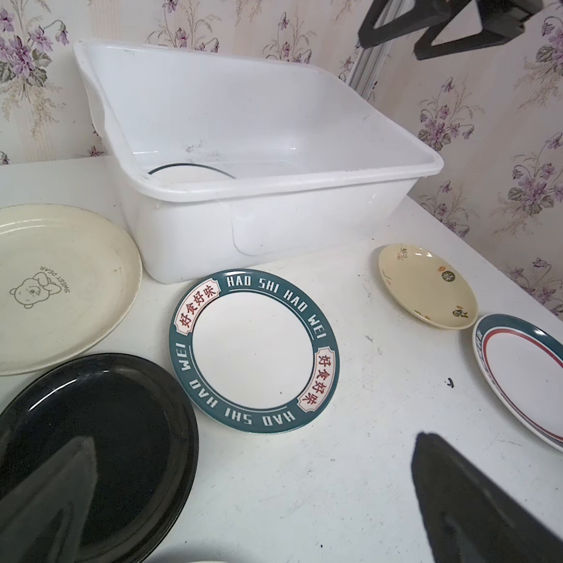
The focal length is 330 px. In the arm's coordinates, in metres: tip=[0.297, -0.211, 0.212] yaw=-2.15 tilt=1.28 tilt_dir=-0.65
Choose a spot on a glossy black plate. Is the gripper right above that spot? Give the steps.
Glossy black plate: at (119, 408)
Spot straight below the gripper: (191, 561)
Offset right in the picture: about -0.072 m
Offset up in the picture: about 0.090 m
Picture right, in the arm's axes = (cos(yaw), sin(yaw)) = (cos(-2.15), sin(-2.15)) = (-0.547, -0.837)
Picture up, in the arm's axes = (-sin(yaw), cos(yaw)) = (0.837, -0.547)
Move = offset right * picture right + offset up * picture up = -0.072 * (-0.547, -0.837) + 0.090 * (0.837, -0.547) = (0.115, 0.011) m
Goal = tip + move = (0.297, -0.211) + (0.115, 0.011) = (0.412, -0.200) m
Distance to move = sqrt(0.115^2 + 0.011^2) = 0.116 m
Lined up (within 0.02 m)? 0.116 >= 0.02, so no
